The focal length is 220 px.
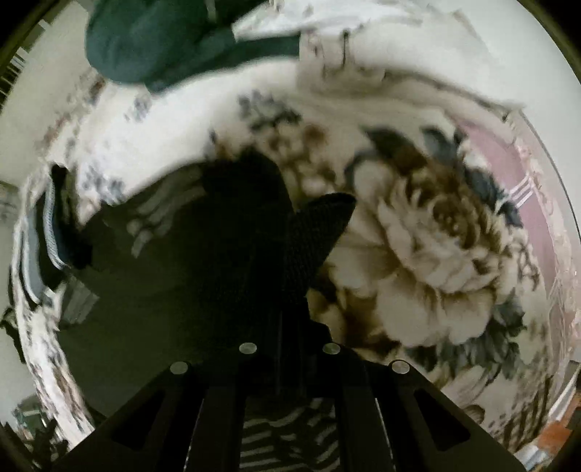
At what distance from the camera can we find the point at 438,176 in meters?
0.152

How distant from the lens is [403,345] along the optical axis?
0.135 meters

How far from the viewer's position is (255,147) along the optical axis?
0.191 metres

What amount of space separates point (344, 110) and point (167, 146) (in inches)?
7.91

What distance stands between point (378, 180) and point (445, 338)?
137 mm

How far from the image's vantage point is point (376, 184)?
161mm

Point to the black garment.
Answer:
[203,254]

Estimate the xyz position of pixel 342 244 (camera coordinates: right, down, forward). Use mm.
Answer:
(40, -1, 159)

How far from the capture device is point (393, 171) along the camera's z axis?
16.0 cm

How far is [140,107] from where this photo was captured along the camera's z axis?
0.251m

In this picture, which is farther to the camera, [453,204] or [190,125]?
[190,125]

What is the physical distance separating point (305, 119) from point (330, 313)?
0.563 ft

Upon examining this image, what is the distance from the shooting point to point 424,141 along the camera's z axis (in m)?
0.159

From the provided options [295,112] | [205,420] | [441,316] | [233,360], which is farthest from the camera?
[295,112]

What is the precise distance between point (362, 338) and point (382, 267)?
0.053 m

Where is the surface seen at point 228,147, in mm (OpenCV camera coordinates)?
(-58, -96, 198)

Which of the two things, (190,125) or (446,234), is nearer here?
(446,234)

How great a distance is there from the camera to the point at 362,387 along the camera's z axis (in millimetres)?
56
